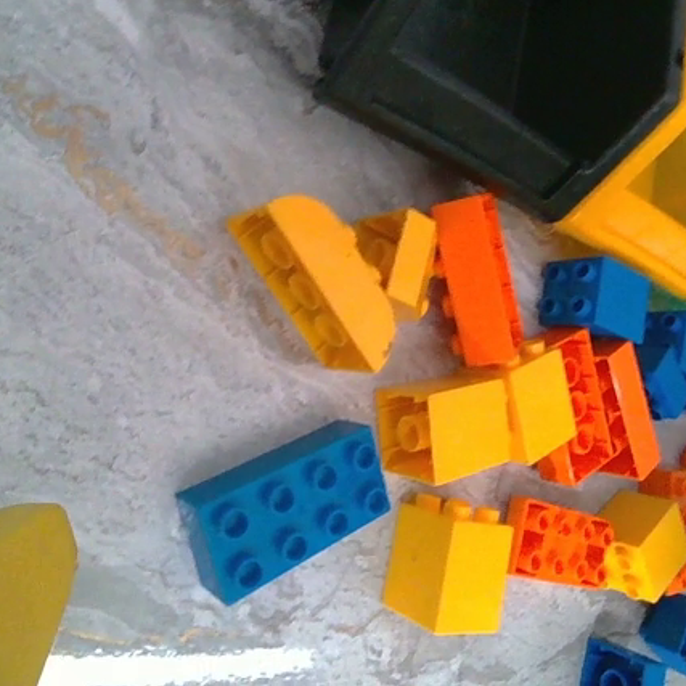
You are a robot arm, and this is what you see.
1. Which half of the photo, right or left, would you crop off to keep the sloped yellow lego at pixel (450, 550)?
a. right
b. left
b. left
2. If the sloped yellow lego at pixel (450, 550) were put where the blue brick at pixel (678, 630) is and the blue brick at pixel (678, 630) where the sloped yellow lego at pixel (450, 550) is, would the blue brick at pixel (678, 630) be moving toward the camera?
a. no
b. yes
b. yes
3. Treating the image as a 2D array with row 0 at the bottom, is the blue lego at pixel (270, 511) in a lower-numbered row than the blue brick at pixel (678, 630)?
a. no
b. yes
a. no
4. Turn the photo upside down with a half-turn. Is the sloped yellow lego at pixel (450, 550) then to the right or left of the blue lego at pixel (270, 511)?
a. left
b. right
a. left
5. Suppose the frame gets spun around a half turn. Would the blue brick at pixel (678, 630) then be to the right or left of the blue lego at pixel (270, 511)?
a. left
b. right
a. left
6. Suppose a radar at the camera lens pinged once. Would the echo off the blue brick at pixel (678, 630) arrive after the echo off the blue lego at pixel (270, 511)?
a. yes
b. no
a. yes
